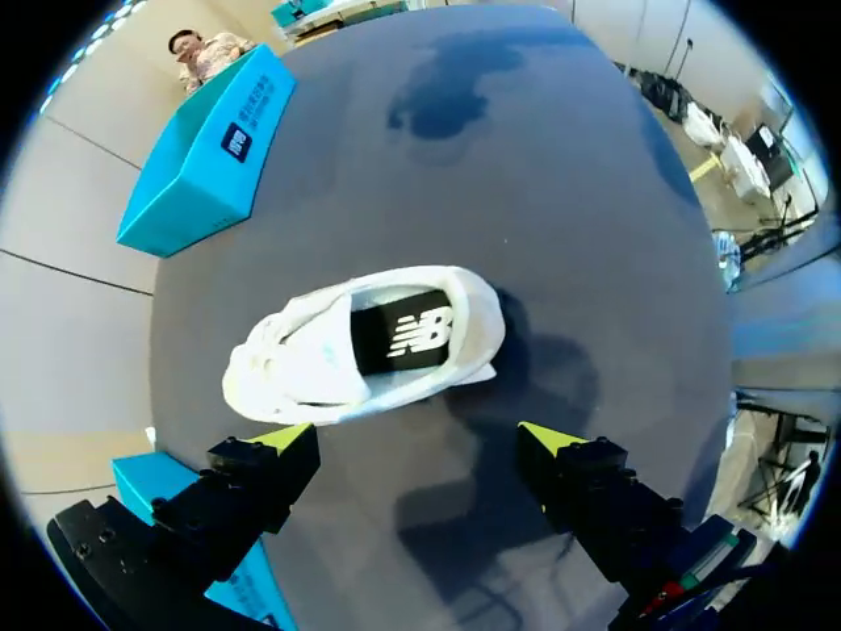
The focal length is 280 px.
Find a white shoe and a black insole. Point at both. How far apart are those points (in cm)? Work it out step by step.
White shoe: pixel (369, 345), depth ≈ 22.7 cm
Black insole: pixel (408, 329), depth ≈ 21.9 cm
Offset in the image plane ≈ 3.4 cm
Depth offset = 22.7 - 21.9 = 0.8 cm
Distance = √(offset in the image plane² + depth offset²) = √(3.4² + 0.8²) = 3.5 cm
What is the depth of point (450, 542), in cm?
22.2
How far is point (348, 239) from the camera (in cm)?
28.9
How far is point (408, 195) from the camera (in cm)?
28.2
